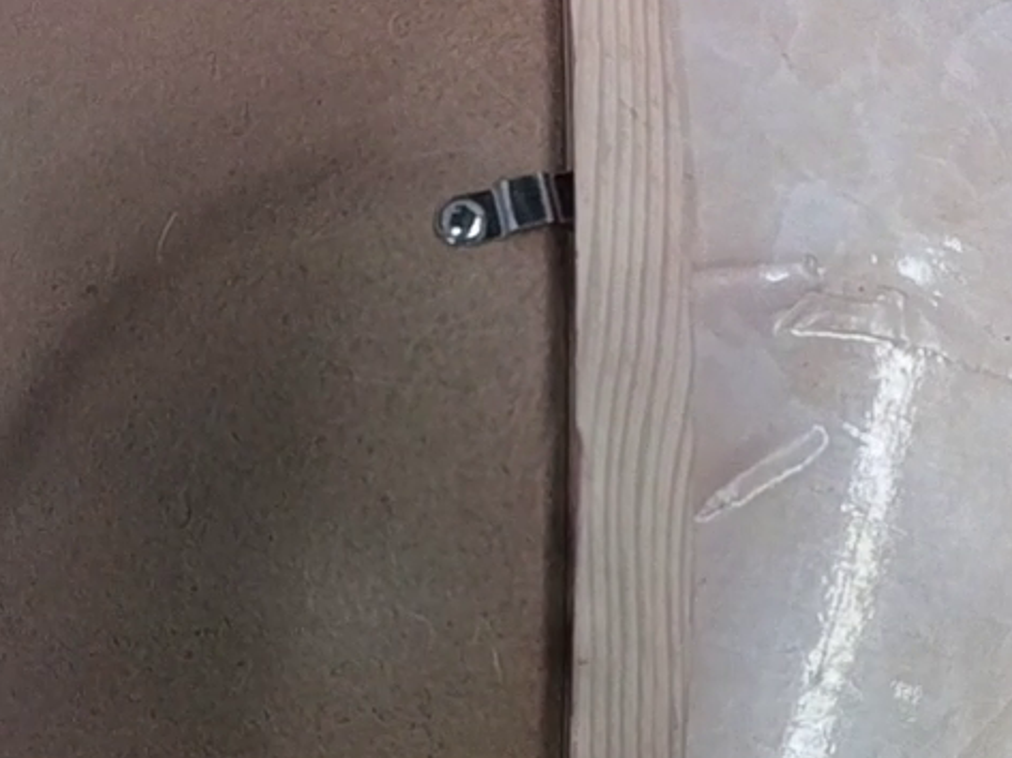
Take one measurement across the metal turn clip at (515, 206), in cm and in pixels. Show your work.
Physical span ≈ 2.1 cm
Opposite edges: (435, 226), (572, 193)
Span in the image = √((572 − 435)² + (226 − 193)²) = 141 px
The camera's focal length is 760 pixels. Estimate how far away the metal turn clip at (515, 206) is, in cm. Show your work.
Depth = focal length × physical span ÷ span in the image = 760 × 2.1 ÷ 141 = 11.3 cm
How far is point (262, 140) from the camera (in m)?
0.106
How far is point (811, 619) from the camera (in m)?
0.105
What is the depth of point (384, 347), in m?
0.105
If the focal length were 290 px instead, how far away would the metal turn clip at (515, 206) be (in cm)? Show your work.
Depth = focal length × physical span ÷ span in the image = 290 × 2.1 ÷ 141 = 4.3 cm
